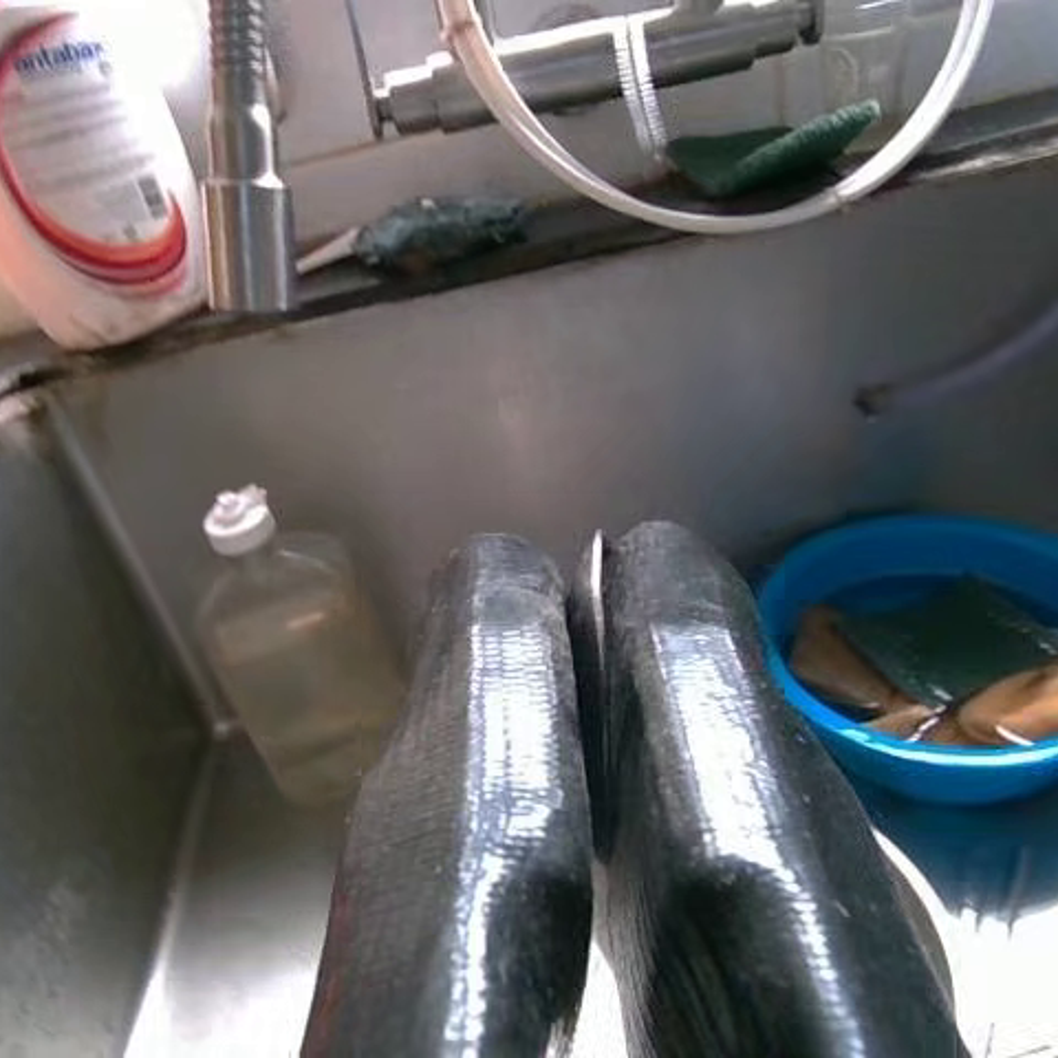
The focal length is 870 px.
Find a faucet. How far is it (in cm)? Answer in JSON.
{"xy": [245, 188], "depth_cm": 21.9}
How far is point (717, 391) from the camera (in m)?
0.413
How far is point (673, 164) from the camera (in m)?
0.398
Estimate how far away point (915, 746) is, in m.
0.345
